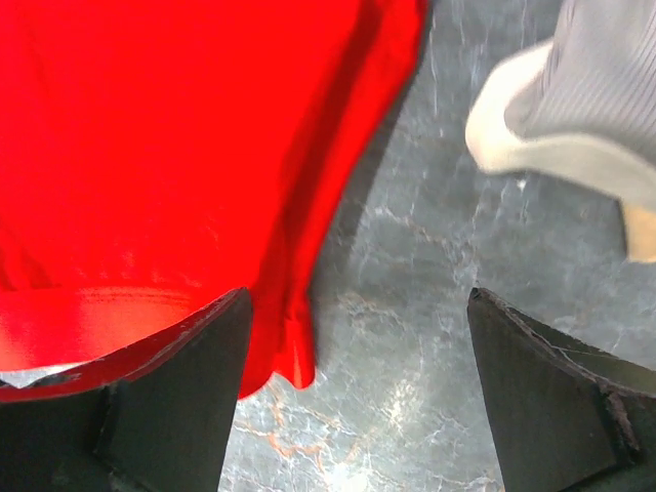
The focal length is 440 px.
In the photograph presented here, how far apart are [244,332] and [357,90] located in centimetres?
9.8

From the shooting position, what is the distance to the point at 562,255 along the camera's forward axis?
16.5cm

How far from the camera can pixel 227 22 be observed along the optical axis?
0.17 metres

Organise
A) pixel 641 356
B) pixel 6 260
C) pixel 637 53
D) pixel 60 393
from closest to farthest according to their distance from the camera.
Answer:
pixel 60 393 → pixel 637 53 → pixel 641 356 → pixel 6 260

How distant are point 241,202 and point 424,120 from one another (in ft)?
0.26

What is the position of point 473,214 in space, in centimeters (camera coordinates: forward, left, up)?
(17.1, -5.7, 1.2)

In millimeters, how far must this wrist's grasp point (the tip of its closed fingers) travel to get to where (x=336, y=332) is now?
49

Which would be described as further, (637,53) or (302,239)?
(302,239)

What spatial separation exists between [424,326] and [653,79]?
0.382 ft

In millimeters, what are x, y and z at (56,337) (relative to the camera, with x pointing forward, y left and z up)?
(204, 119, -40)

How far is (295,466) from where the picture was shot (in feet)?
0.69

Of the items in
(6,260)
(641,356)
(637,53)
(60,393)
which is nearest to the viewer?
(60,393)

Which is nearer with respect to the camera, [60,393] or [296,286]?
[60,393]

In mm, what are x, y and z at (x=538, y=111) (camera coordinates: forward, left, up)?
(109, -54, 35)

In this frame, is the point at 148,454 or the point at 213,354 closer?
the point at 148,454

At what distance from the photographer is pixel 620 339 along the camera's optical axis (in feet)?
0.54

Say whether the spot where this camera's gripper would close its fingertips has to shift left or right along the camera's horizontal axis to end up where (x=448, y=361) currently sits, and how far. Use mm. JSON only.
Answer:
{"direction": "right", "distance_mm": 40}

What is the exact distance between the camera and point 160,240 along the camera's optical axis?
0.19 metres

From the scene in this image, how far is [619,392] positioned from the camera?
0.200 feet

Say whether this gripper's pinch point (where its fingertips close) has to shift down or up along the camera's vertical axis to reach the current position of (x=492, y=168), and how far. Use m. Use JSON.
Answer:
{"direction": "up", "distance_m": 0.043}

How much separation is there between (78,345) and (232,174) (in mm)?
104

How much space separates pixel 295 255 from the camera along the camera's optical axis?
0.18 meters

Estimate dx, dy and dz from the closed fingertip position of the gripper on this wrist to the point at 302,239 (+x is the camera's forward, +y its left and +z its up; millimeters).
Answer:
(33, 21, 20)

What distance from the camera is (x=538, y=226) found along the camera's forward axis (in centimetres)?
16.6

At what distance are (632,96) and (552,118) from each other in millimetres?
19

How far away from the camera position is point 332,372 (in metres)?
0.20

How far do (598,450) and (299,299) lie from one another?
0.440 ft
